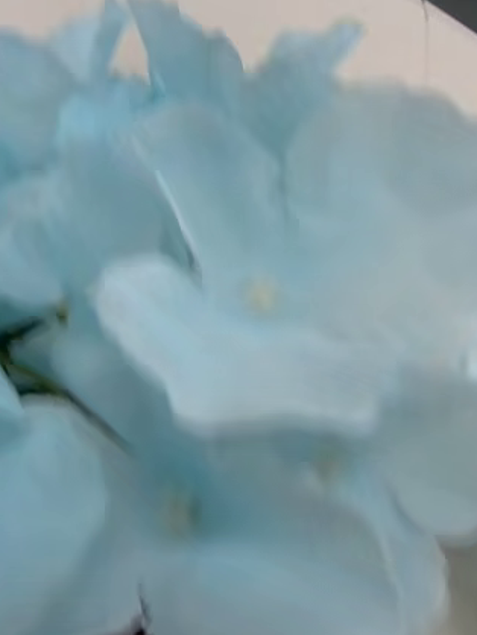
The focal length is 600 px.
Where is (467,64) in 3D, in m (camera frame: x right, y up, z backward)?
(0.125, 0.138, -0.328)

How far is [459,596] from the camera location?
24.7 centimetres

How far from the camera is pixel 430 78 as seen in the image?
0.310 metres

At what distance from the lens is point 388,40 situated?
30.0cm

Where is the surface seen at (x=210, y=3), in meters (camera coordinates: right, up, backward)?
(-0.011, 0.126, -0.250)

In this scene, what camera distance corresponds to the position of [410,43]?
308 millimetres

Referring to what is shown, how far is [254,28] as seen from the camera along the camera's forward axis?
0.849 feet

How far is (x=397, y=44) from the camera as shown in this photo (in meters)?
0.302

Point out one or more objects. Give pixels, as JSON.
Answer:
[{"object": "pale petals", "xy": [230, 380]}]

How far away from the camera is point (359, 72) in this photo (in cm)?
28.4

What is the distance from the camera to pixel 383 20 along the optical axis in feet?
0.989
